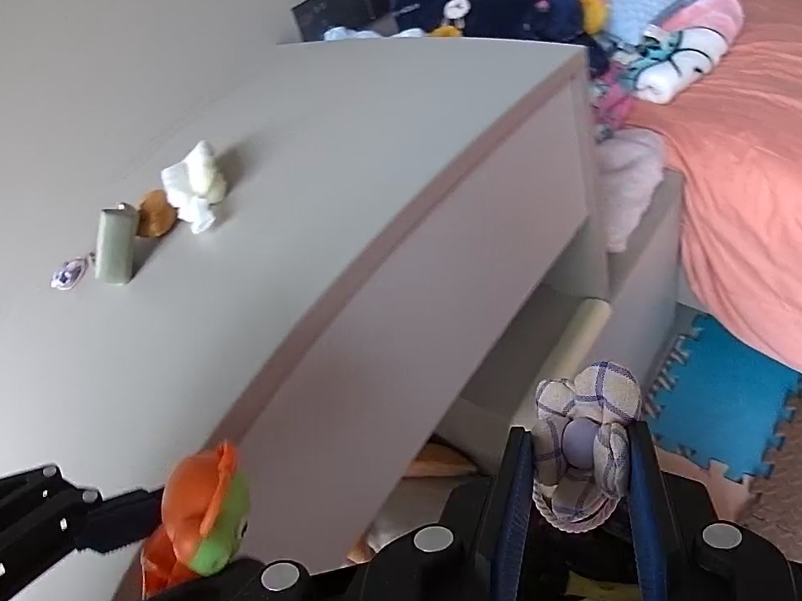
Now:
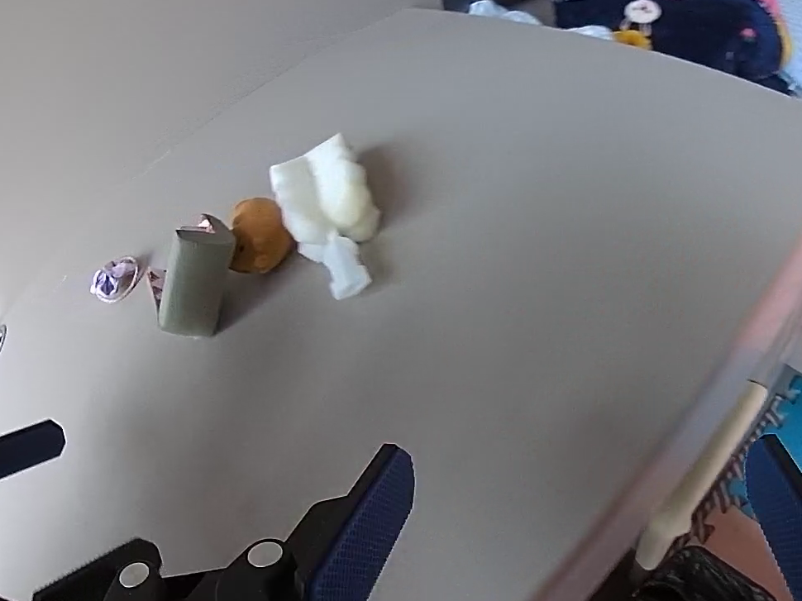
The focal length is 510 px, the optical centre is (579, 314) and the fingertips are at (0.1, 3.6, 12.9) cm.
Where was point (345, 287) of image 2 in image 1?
[198, 225]
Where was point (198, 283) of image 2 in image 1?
[117, 243]
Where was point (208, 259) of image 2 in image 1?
[123, 226]
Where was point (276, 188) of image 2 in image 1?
[164, 180]
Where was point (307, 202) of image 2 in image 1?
[182, 184]
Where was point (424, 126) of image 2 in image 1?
[266, 128]
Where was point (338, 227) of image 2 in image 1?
[198, 194]
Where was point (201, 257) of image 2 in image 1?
[118, 225]
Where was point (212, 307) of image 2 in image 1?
[127, 259]
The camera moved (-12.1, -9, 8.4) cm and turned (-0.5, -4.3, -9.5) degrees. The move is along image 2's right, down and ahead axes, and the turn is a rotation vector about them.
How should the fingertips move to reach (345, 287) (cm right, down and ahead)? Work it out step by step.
Match in image 1: (198, 225)
Lens distortion: too large to triangulate
Depth by eye ≈ 20.3 cm
Right of the camera ≈ -10.1 cm
Down from the camera ≈ -1.2 cm
From the fingertips = (right, down, depth) - fingertips = (-10.1, -1.2, 20.3) - (0.1, 3.6, 12.9) = (-10.2, -4.8, 7.4) cm
Is that point where the fingertips would close? no
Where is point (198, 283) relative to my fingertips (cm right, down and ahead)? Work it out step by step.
Match in image 1: (117, 243)
Lens distortion: too large to triangulate
Depth by eye ≈ 18.3 cm
Right of the camera ≈ -17.3 cm
Down from the camera ≈ -1.4 cm
From the fingertips = (right, down, depth) - fingertips = (-17.3, -1.4, 18.3) - (0.1, 3.6, 12.9) = (-17.4, -5.0, 5.4) cm
Is that point where the fingertips would close? no
